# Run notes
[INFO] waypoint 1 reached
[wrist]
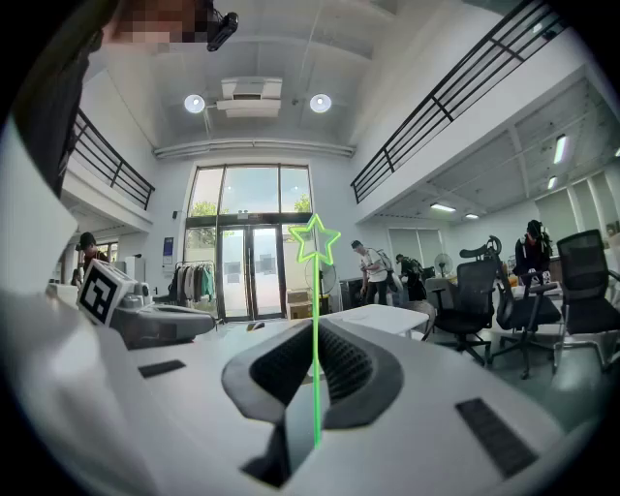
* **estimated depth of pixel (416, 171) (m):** 2.1
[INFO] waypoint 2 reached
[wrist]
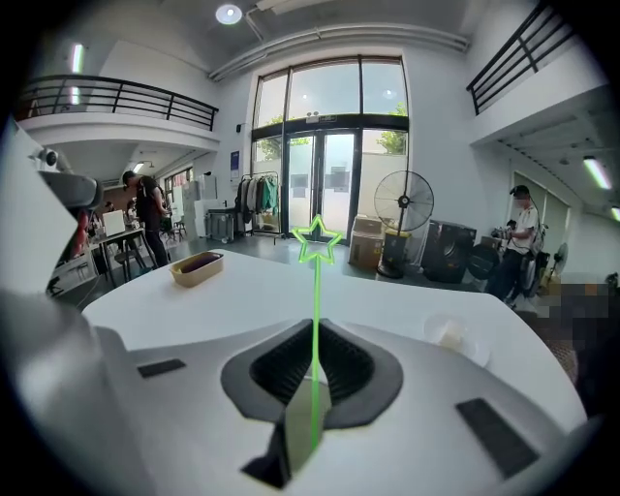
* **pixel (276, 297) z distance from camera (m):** 0.4
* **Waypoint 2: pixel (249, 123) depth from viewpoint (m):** 2.8
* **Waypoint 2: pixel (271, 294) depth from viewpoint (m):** 0.4
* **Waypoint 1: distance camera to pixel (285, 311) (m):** 3.5
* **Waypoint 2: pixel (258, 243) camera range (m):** 3.2
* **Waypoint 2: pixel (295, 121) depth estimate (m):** 2.6
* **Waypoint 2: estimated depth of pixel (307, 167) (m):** 2.9
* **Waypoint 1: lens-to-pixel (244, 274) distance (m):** 3.4
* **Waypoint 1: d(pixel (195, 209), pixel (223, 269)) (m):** 1.9
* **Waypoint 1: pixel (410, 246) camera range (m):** 4.8
